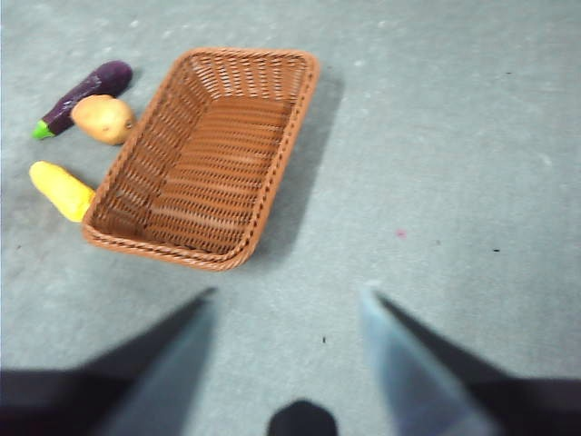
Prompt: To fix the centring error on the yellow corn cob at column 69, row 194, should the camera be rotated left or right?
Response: left

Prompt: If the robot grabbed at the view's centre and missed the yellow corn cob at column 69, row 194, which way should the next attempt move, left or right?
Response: left

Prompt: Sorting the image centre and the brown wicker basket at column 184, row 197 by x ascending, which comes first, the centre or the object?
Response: the object

